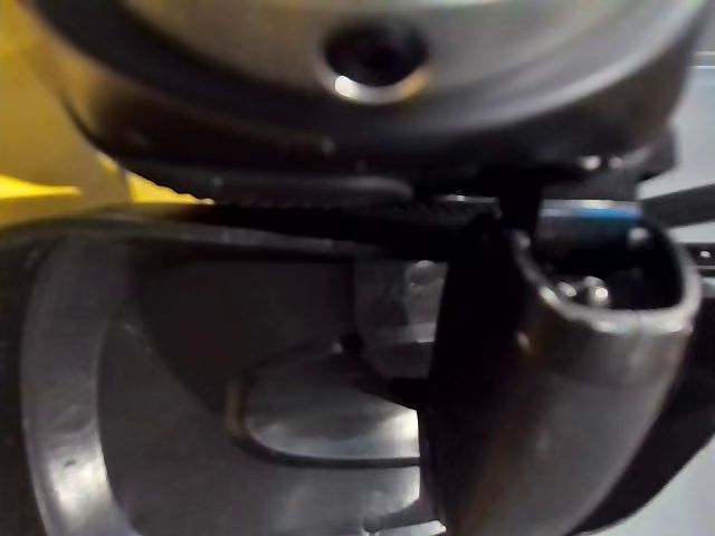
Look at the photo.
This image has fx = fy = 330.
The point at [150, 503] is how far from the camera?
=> Relative to the camera, the point at [150, 503] sits at a depth of 11.3 cm.
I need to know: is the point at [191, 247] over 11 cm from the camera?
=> No.
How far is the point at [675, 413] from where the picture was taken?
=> The distance between the lens and the point at [675, 413] is 10.4 cm.
